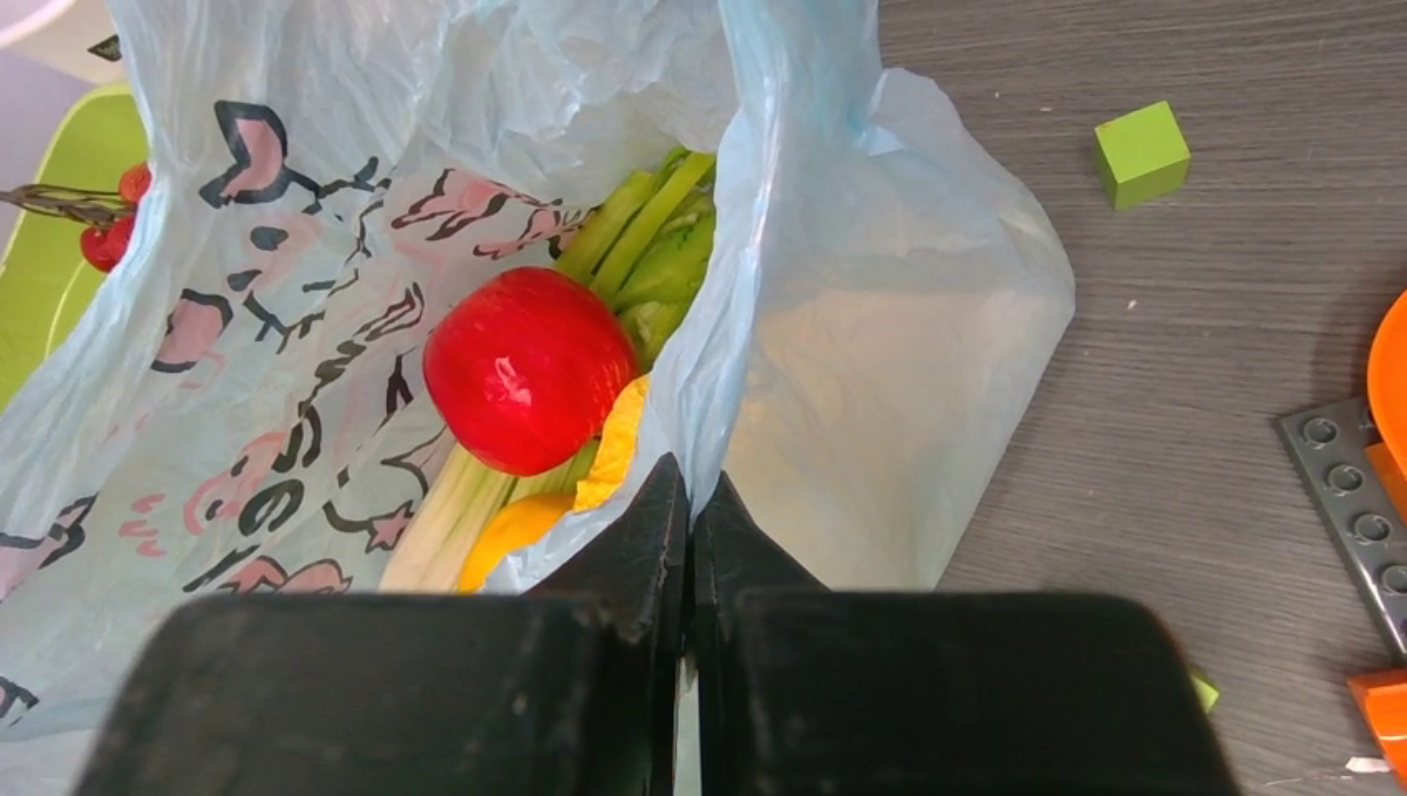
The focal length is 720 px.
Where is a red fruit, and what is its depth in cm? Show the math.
Position in the image: (530, 357)
Opposite edges: (455, 434), (602, 302)
Apparent size = sqrt((602 - 455)^2 + (434 - 302)^2) = 198 px
Physical size ≈ 7.2 cm
Distance from the camera = focal length * physical size / apparent size = 720 * 7.2 / 198 = 26.2 cm
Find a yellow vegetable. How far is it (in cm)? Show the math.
Position in the image: (530, 514)
Opposite edges: (459, 574), (558, 493)
Apparent size = sqrt((558 - 459)^2 + (574 - 493)^2) = 128 px
Physical size ≈ 5.1 cm
Distance from the camera = focal length * physical size / apparent size = 720 * 5.1 / 128 = 28.7 cm
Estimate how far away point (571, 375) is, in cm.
25.4
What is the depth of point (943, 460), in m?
0.244
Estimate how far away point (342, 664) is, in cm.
3.3
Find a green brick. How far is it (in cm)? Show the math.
Position in the image: (1140, 148)
Opposite edges: (1126, 116), (1157, 197)
Apparent size = sqrt((1157 - 1126)^2 + (197 - 116)^2) = 87 px
Physical size ≈ 3.3 cm
Distance from the camera = focal length * physical size / apparent size = 720 * 3.3 / 87 = 27.3 cm
